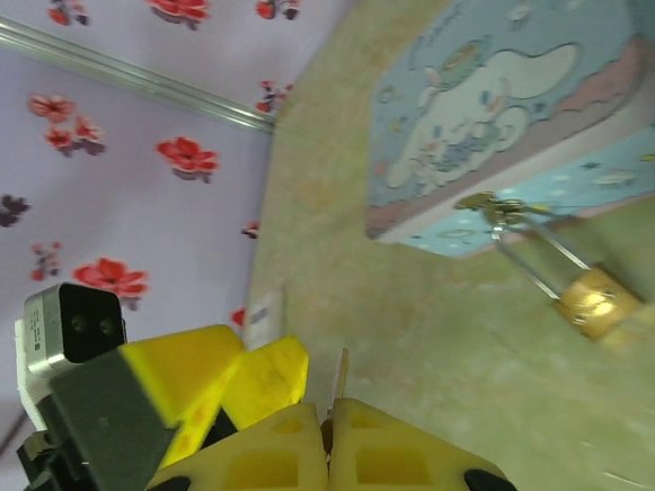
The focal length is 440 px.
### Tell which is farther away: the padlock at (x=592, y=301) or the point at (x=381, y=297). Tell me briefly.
Probably the point at (x=381, y=297).

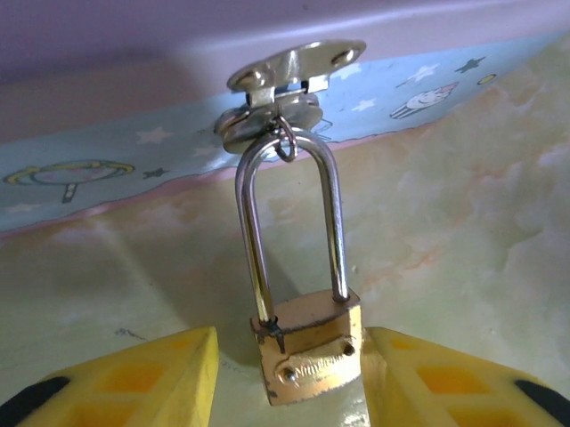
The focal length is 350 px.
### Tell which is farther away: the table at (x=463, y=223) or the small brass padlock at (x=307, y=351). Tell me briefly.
Probably the table.

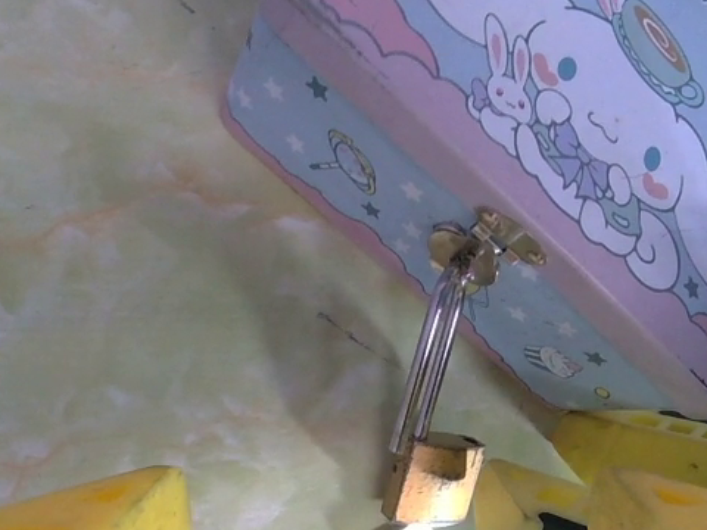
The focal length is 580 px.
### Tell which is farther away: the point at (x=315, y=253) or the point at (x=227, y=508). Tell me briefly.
Probably the point at (x=315, y=253).

